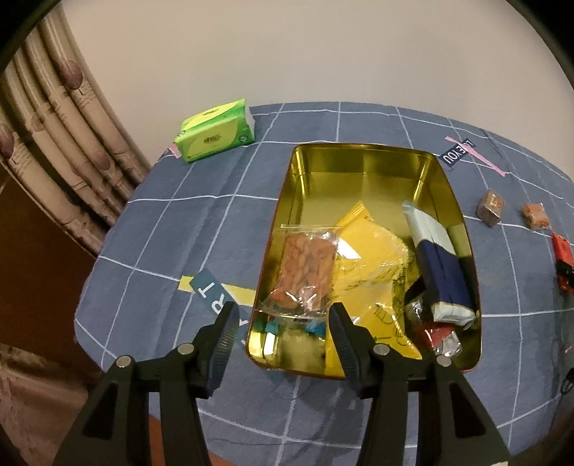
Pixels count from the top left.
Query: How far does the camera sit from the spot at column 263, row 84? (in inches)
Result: Along the camera's viewing axis, the spot at column 263, row 84 is 15.6 inches out.
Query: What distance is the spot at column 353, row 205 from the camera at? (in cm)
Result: Along the camera's viewing axis, the spot at column 353, row 205 is 23.9 centimeters out.
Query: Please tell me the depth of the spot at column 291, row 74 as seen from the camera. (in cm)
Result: The spot at column 291, row 74 lies at roughly 36.2 centimeters from the camera.
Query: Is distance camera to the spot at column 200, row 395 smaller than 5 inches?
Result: Yes.
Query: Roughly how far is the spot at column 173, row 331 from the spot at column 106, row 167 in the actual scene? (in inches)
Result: The 3D distance between the spot at column 173, row 331 and the spot at column 106, row 167 comes to 28.1 inches.
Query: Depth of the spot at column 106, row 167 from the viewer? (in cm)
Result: The spot at column 106, row 167 lies at roughly 54.6 centimeters from the camera.
